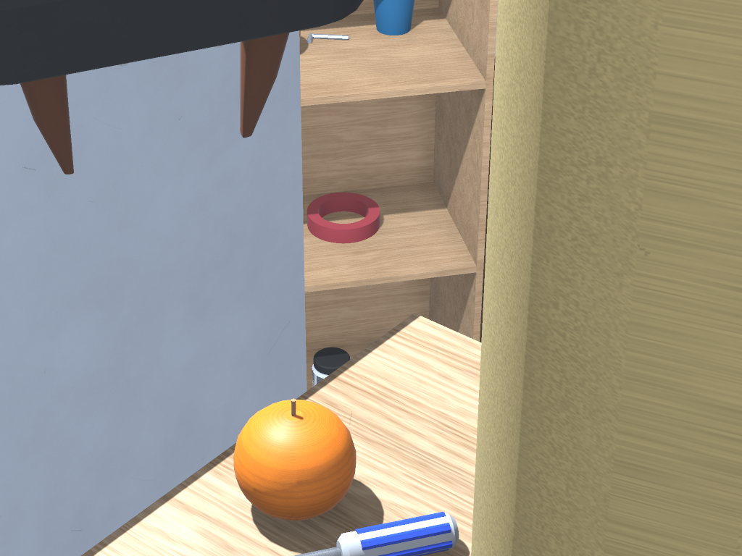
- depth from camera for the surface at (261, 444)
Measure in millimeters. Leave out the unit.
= 823
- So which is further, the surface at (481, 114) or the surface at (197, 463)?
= surface at (481, 114)
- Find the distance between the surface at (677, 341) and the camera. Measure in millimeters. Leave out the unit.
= 201
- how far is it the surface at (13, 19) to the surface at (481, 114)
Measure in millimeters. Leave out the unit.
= 1669
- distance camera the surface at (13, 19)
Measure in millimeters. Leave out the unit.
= 496
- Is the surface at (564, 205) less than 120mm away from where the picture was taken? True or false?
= false
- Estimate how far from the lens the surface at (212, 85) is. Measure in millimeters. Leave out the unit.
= 945
